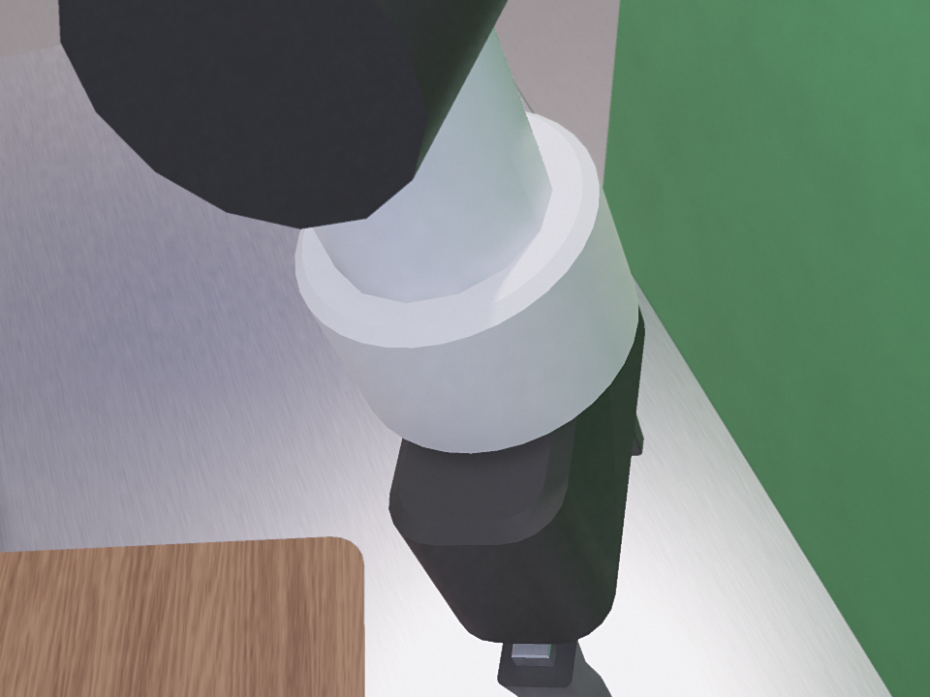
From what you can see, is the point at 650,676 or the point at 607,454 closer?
the point at 607,454

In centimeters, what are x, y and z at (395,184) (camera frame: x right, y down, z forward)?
(-1.2, -2.9, 24.2)

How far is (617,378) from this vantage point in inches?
14.48

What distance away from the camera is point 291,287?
0.664 m

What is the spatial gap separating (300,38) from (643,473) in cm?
39.4

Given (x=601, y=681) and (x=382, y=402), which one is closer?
(x=382, y=402)

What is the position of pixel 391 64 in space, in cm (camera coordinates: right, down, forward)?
(-1.2, -4.6, 22.2)

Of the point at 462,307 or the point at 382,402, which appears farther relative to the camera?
the point at 382,402

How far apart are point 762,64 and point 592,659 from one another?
0.378 metres

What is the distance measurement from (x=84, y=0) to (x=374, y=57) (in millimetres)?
53

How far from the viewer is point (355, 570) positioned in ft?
1.831

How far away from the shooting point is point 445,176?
270 millimetres

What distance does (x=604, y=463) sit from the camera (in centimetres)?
35.0

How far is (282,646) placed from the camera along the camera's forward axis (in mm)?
536

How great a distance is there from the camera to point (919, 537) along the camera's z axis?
0.735 metres

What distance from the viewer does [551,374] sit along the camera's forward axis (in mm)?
305

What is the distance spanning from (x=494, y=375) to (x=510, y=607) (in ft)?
0.228

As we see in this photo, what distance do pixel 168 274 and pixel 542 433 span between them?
1.288ft

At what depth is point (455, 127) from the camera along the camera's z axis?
26.5 centimetres

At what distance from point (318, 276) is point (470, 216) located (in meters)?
0.047

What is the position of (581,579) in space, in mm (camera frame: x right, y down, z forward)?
(28, 56, 333)

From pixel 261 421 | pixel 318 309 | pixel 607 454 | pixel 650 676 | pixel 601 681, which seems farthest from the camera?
pixel 261 421

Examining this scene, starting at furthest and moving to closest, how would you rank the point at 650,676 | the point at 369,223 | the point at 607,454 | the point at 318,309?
the point at 650,676 → the point at 607,454 → the point at 318,309 → the point at 369,223
